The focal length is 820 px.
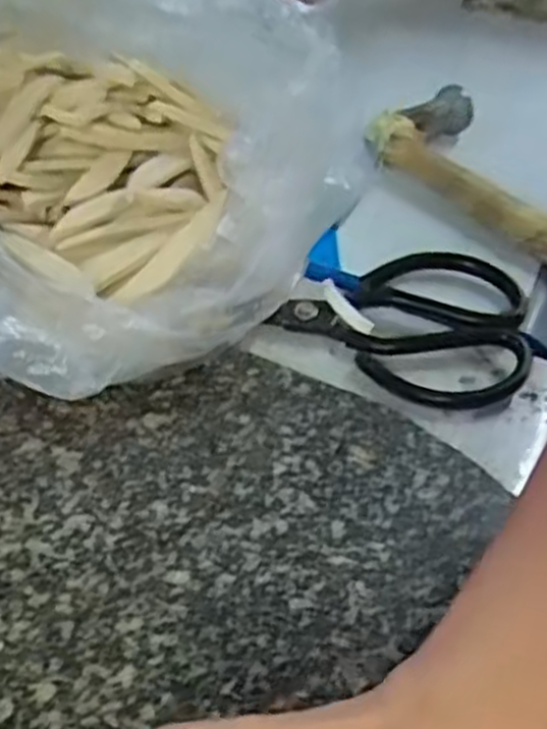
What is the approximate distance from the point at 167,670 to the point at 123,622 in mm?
26

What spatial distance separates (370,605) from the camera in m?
0.32

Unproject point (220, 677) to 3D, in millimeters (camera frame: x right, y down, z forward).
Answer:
(-20, 116, 291)

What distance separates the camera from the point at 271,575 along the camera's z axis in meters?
0.32

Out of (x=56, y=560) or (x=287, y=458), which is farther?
(x=287, y=458)

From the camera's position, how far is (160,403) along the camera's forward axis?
379mm

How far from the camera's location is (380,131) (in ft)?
1.67

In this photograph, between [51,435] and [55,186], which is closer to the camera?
[51,435]

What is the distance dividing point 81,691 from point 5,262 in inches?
6.42

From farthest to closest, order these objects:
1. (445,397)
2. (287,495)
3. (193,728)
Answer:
(445,397)
(287,495)
(193,728)

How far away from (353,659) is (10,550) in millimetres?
143

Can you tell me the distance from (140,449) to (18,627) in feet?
0.31

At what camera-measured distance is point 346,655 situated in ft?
0.99

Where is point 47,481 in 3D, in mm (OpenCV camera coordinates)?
(-97, 50, 345)

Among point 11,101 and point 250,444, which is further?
point 11,101

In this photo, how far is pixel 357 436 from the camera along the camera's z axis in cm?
37.4

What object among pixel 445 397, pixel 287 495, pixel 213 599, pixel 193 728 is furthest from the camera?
pixel 445 397

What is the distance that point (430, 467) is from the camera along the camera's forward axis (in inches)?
14.36

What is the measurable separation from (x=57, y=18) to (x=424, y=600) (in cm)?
33.1

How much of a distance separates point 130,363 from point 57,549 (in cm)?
8.2

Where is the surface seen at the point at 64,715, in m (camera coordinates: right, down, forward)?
(-0.074, 0.125, 0.278)

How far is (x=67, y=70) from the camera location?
0.45 m

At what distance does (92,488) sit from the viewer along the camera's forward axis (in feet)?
1.13
